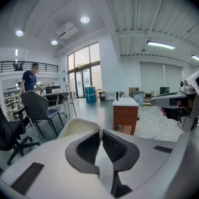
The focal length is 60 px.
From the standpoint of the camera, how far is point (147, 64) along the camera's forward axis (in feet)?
8.58

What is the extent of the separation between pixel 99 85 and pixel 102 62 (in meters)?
1.60

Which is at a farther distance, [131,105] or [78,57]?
[78,57]

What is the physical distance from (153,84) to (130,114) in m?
3.45

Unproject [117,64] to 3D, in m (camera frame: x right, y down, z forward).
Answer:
(1.072, -2.058, 3.144)

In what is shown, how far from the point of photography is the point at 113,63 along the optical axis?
10.525 ft

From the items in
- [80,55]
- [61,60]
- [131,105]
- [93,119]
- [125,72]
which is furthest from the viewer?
[61,60]

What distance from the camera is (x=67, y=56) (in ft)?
15.57

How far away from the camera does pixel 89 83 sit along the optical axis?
4423mm

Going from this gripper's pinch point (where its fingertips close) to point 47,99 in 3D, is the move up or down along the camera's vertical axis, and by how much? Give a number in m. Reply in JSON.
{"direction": "up", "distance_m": 0.049}

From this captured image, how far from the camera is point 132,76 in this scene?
2972 millimetres

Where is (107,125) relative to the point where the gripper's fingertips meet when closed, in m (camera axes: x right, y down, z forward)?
(0.152, 0.498, 1.079)

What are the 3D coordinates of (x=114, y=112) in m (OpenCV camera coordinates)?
(0.251, 0.225, 0.955)

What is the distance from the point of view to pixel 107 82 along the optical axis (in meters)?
3.57

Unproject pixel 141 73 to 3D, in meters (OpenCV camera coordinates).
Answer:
(2.429, -1.519, 2.848)

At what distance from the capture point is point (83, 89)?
4705mm

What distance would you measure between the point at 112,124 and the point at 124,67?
127.72 inches

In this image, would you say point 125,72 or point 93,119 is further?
point 125,72

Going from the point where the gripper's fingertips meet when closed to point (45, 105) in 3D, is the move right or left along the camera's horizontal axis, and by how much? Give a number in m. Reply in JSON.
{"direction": "left", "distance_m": 0.693}

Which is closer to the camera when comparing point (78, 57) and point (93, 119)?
point (93, 119)

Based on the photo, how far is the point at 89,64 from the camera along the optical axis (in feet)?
13.39

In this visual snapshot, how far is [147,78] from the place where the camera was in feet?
9.14

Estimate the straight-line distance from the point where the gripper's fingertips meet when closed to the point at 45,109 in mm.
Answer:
851

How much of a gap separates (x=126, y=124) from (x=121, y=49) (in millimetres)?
3183

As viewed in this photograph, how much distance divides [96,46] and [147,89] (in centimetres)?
463.3

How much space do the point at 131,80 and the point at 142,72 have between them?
88.1cm

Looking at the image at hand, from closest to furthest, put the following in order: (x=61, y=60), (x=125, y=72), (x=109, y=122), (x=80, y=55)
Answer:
(x=109, y=122) → (x=125, y=72) → (x=80, y=55) → (x=61, y=60)
